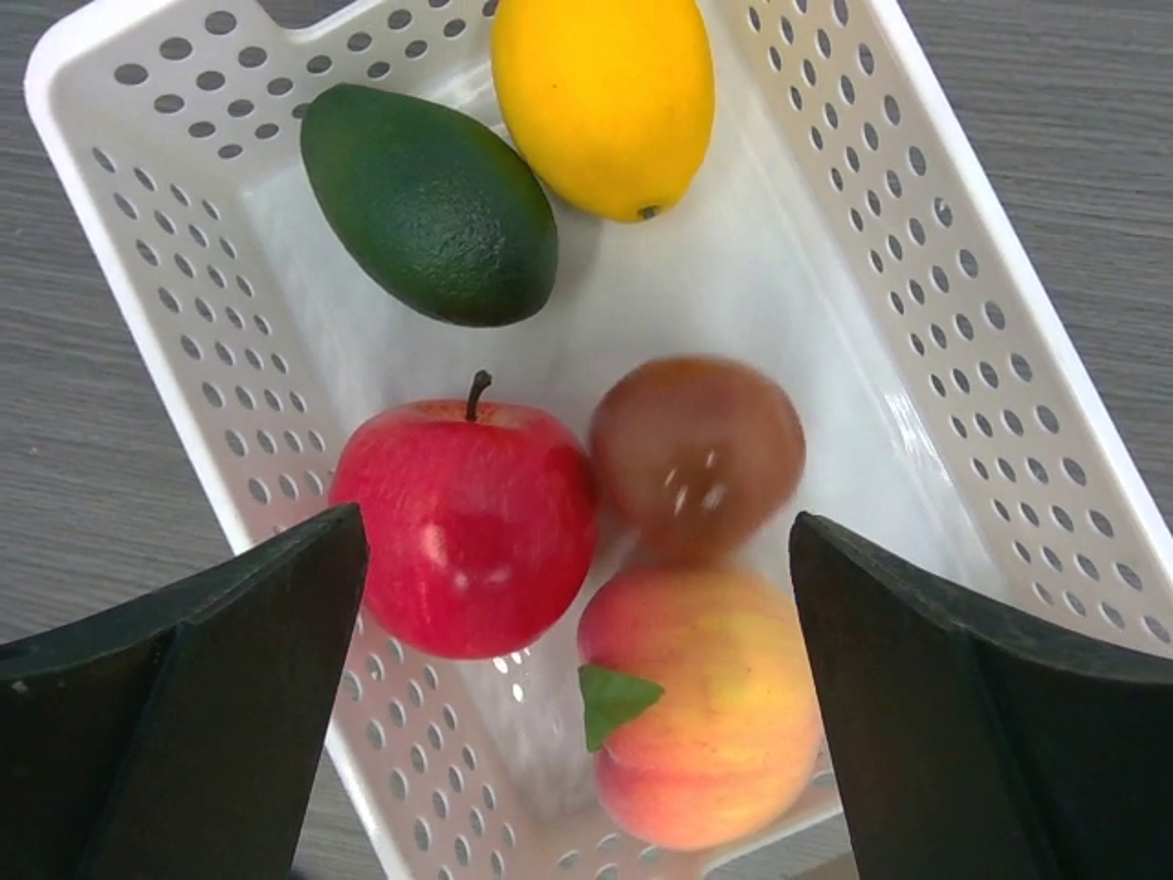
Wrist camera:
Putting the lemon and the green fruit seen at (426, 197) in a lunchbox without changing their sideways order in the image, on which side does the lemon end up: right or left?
right
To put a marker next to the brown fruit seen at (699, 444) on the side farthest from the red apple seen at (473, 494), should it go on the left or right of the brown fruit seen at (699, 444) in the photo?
right
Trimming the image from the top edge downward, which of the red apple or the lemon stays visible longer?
the red apple
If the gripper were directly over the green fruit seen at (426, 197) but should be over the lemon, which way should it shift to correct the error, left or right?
right
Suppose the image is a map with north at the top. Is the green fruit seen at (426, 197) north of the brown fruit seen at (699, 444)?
yes
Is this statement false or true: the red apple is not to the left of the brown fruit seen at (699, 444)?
false
